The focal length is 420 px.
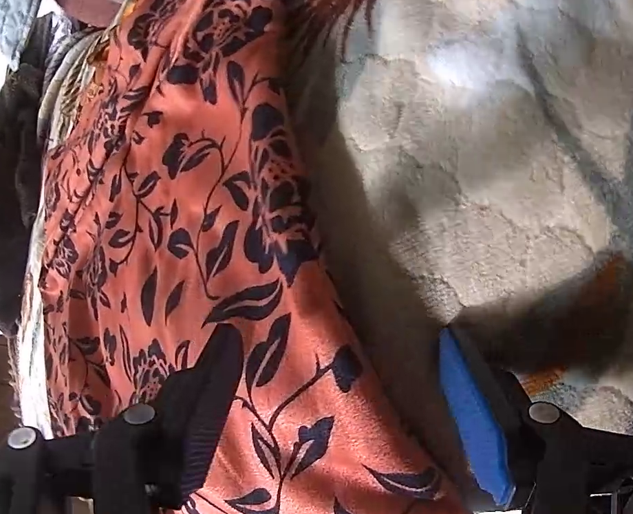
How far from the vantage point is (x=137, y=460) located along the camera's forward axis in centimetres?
6.7

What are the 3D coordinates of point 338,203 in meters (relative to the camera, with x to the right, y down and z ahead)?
(0.008, -0.019, 0.148)

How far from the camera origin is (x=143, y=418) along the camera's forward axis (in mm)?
78

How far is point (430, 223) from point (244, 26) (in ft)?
0.469

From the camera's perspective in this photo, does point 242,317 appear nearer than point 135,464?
No

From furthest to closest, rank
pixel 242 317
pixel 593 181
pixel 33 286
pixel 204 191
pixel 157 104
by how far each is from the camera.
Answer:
pixel 33 286, pixel 157 104, pixel 204 191, pixel 242 317, pixel 593 181

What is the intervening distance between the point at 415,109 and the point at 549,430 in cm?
10.2

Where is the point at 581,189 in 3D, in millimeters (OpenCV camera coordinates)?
(65, -15, 89)

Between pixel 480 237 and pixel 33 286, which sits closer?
pixel 480 237

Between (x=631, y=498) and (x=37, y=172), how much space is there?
907 mm

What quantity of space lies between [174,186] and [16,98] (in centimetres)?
76.8

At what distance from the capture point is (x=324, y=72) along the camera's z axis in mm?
162

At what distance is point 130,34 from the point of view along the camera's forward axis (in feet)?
0.966

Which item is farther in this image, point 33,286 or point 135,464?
point 33,286

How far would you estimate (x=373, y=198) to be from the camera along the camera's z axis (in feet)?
0.453

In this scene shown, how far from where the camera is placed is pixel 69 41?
64.6cm

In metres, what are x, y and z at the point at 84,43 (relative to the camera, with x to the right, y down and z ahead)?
(-0.444, -0.390, 0.635)

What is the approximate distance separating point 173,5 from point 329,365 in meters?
0.293

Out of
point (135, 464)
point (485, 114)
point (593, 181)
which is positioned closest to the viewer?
point (135, 464)

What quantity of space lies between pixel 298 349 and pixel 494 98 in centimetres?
10.0

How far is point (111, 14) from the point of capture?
1.995 ft

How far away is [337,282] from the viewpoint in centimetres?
14.6

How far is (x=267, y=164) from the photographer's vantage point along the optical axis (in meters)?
0.157
